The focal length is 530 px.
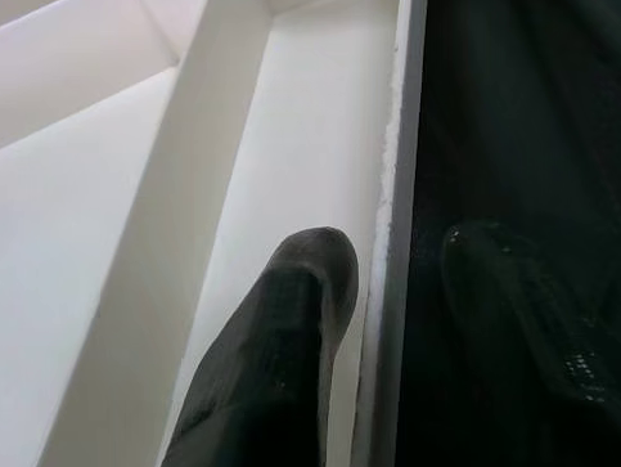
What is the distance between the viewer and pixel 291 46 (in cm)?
20.4

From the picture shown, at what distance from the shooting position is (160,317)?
131mm

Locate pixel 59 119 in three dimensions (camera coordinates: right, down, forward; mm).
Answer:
(-99, -46, 214)

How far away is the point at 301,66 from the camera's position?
196 mm

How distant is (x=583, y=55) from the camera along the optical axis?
159 millimetres

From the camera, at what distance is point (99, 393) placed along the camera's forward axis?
0.345 ft

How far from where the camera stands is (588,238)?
12.5 cm

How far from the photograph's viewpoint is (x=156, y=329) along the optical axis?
0.128m

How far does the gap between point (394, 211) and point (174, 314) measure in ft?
0.226

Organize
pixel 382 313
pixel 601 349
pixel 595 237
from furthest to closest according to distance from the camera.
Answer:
pixel 595 237 > pixel 382 313 > pixel 601 349

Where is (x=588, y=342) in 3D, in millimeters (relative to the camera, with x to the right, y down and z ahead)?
(33, 13, 60)

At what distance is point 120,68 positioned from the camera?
0.680 ft

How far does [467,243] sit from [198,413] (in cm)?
5.0

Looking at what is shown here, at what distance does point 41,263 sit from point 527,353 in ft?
0.529

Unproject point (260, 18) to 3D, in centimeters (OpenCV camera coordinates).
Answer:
(-2.0, -8.5, 20.5)

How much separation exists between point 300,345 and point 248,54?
0.506 feet

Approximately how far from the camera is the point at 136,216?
124 mm

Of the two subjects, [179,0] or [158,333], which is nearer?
[158,333]

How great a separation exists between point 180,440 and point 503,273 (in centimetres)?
4.8

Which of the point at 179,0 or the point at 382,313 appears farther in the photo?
the point at 179,0

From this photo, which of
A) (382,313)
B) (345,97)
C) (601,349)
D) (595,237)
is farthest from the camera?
(345,97)

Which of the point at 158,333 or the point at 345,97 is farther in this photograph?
the point at 345,97
